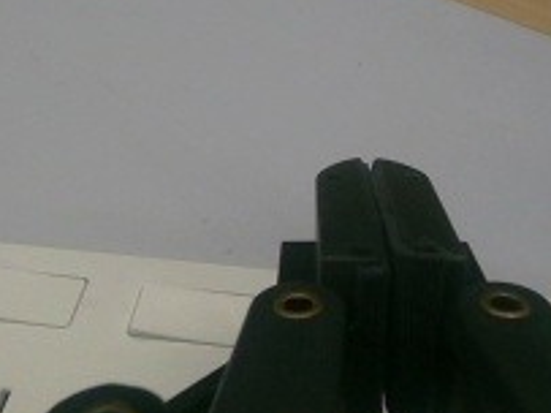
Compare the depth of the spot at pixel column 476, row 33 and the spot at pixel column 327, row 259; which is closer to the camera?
the spot at pixel column 327, row 259
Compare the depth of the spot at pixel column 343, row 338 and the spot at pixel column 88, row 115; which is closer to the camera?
the spot at pixel column 343, row 338
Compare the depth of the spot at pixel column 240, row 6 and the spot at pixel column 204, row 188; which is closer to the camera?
the spot at pixel column 204, row 188
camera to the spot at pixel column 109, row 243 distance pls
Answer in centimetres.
18.7 cm
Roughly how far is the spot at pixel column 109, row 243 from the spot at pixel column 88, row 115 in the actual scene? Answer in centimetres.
6.0 cm
